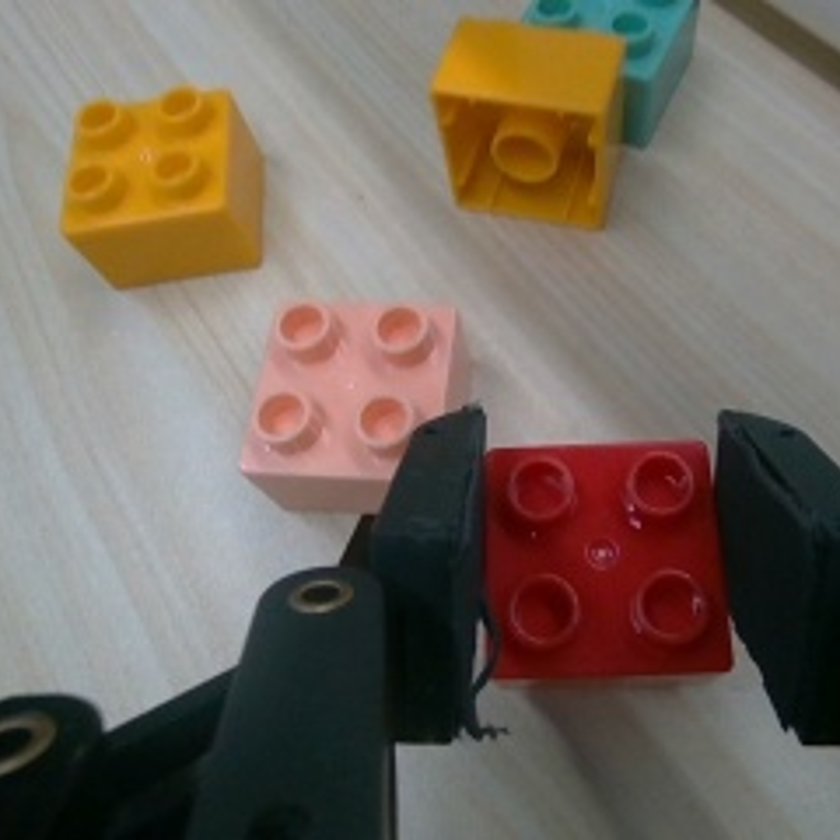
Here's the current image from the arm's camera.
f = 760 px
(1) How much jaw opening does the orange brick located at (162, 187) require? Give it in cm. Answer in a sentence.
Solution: Measured across, the orange brick located at (162, 187) comes to 3.7 centimetres.
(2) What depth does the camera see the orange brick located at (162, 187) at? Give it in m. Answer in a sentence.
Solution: The distance from the camera to the orange brick located at (162, 187) is 0.138 metres.
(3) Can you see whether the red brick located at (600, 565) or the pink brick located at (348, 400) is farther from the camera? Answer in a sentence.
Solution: In this photo, of the red brick located at (600, 565) and the pink brick located at (348, 400), the more distant one is the pink brick.
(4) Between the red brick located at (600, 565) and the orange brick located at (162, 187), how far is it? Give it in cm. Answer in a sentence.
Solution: As the crow flies, the orange brick located at (162, 187) to the red brick located at (600, 565) is 10.6 centimetres.
